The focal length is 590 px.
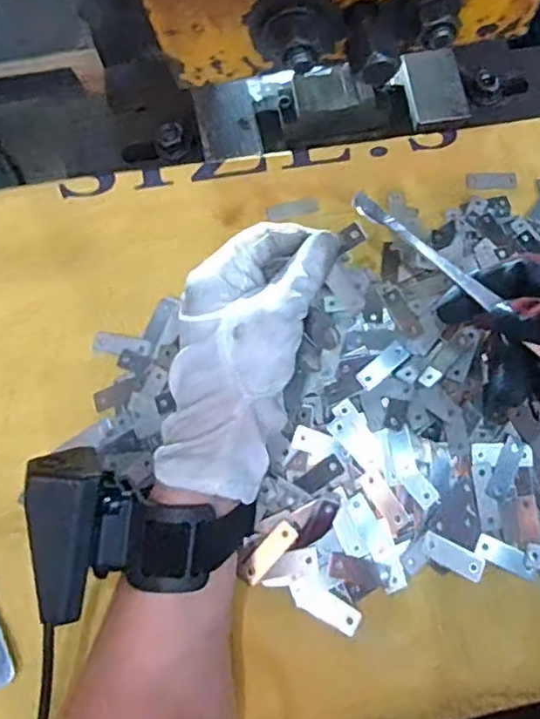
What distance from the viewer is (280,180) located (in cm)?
39.6

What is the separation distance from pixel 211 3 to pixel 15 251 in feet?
0.809

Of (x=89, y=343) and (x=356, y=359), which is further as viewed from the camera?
(x=89, y=343)

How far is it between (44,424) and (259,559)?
150 millimetres

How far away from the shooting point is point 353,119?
381 millimetres

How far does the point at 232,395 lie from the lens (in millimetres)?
281

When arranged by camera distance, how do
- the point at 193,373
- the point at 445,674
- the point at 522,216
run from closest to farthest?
1. the point at 193,373
2. the point at 445,674
3. the point at 522,216

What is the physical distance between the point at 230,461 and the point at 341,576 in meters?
0.109

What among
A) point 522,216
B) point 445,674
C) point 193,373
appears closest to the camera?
point 193,373

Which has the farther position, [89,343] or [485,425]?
[89,343]

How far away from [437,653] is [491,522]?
70 millimetres

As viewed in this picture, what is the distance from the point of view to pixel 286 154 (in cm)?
39.4

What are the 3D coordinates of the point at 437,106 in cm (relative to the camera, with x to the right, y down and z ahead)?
(12.1, -18.4, 39.1)

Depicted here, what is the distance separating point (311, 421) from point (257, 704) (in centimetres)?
14.0

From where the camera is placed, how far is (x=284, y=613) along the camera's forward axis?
346 mm

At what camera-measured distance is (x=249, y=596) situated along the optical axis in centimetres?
34.9

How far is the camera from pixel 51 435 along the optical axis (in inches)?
15.28

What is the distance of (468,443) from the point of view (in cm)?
34.2

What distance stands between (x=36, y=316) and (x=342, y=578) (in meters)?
0.243

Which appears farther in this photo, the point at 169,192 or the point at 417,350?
the point at 169,192

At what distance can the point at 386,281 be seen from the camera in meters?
0.375

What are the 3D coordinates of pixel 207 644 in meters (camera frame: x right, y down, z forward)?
(-0.024, 0.127, 0.312)

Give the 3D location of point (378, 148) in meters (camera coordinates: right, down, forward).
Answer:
(0.076, -0.150, 0.392)
